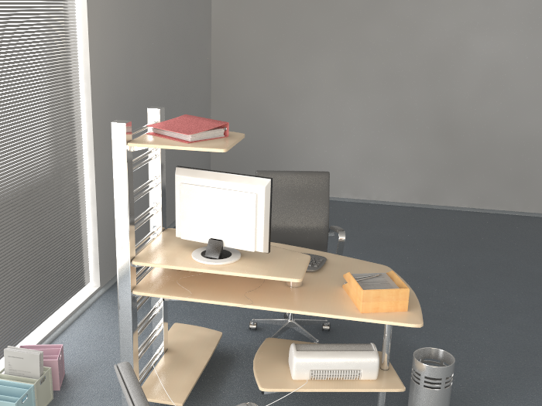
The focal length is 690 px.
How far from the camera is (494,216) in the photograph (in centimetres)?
733

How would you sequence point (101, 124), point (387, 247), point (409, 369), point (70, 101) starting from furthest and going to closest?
point (387, 247)
point (101, 124)
point (70, 101)
point (409, 369)

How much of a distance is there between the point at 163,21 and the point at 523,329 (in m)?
3.82

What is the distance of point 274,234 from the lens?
4.51m

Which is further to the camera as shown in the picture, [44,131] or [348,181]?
[348,181]

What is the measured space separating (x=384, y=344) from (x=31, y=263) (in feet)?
7.17

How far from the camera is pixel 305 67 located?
744 cm

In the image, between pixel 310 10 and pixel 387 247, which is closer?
pixel 387 247

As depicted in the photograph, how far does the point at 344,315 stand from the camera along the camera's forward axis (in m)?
3.17

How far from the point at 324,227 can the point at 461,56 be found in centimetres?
347

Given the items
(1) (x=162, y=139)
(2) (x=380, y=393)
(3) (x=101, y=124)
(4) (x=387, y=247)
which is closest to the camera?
(1) (x=162, y=139)

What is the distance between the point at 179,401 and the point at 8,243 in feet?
4.52

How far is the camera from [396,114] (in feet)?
24.3

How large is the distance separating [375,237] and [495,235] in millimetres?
1173

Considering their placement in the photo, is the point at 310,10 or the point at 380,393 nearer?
the point at 380,393

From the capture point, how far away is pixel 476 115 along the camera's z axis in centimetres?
725

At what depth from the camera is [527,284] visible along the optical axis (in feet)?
18.3

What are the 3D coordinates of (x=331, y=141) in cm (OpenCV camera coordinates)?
(65, -67, 761)

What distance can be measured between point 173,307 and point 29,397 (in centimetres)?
157

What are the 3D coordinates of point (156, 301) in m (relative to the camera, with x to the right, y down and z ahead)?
(-0.65, 0.56, 3.87)

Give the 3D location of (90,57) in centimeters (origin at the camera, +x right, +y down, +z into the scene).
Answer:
(-123, -99, 462)

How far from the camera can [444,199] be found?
7546mm

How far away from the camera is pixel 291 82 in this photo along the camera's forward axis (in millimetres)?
7509
